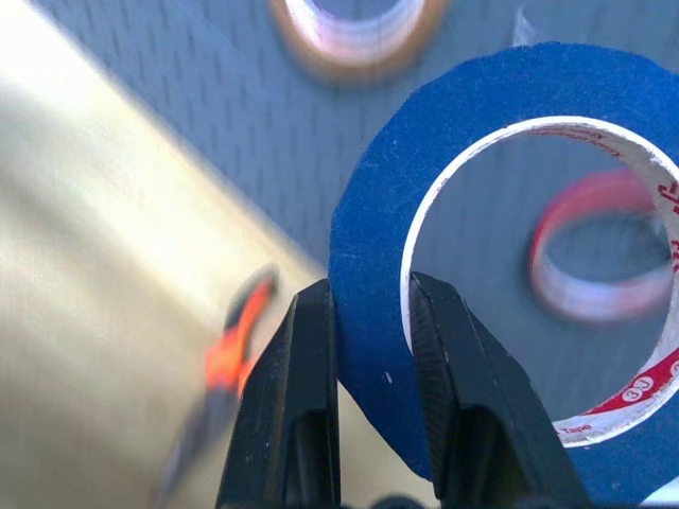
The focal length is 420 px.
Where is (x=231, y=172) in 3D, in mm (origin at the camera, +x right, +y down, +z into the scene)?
(-79, -64, 323)

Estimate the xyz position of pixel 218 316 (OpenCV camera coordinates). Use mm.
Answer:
(-79, 42, 285)

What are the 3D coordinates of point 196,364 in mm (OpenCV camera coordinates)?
(-86, 69, 262)

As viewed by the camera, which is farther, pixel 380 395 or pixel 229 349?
pixel 229 349

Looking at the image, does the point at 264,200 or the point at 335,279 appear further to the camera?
the point at 264,200

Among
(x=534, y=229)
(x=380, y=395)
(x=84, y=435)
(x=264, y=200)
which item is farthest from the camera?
(x=264, y=200)

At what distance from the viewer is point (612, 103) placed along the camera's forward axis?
0.316 feet

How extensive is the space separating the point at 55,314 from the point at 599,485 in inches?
10.09

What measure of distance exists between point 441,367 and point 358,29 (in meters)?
0.217

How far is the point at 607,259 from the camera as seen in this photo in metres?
0.265

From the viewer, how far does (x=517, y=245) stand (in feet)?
0.884

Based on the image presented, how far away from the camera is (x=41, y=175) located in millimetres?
257

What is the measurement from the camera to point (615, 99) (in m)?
0.096

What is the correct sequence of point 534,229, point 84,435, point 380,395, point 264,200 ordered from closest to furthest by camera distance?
1. point 380,395
2. point 84,435
3. point 534,229
4. point 264,200

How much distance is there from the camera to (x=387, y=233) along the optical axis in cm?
9.2

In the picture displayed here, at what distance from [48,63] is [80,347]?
0.204 metres

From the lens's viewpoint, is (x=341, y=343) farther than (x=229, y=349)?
No

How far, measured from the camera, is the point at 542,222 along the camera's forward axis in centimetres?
26.2

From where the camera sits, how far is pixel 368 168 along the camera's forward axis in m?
0.095

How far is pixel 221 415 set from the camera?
0.256 meters

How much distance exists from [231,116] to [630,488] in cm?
28.5

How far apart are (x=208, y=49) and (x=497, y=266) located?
0.771 ft

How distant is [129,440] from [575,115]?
0.250 metres
